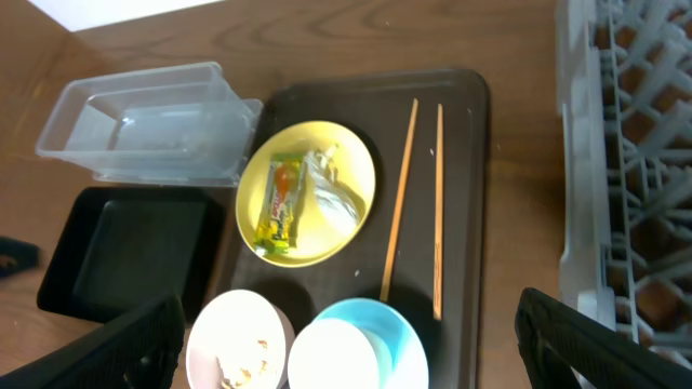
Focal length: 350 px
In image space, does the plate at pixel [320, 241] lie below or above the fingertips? The plate at pixel [320, 241] appears above the fingertips in the frame.
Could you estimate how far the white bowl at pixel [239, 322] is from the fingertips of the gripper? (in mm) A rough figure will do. 335 mm, roughly.
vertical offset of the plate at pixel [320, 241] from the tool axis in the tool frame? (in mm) The gripper's vertical error to the plate at pixel [320, 241], expressed in its own frame, is 149 mm down.
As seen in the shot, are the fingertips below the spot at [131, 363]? No.
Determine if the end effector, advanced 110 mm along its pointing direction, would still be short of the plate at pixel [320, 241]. Yes.
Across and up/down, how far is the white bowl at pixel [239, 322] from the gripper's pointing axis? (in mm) It's 117 mm to the left and 223 mm down.
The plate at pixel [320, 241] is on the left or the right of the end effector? Left!
